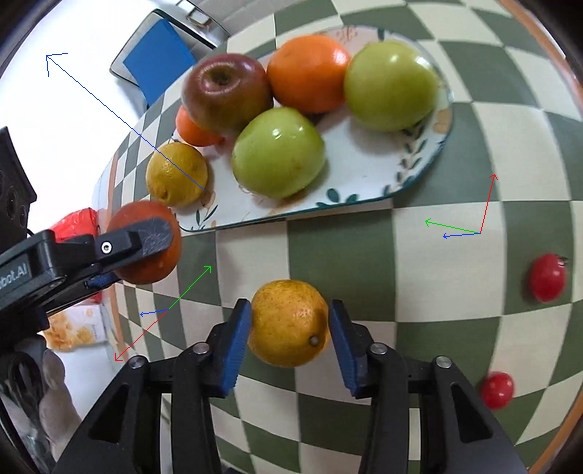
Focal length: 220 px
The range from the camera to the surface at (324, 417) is six inches.
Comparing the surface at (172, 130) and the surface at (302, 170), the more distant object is the surface at (172, 130).
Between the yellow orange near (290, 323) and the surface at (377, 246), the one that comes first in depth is the yellow orange near (290, 323).
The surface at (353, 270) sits six inches from the camera.
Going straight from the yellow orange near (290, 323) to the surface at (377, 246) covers three inches.
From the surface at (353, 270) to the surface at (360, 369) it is three inches.
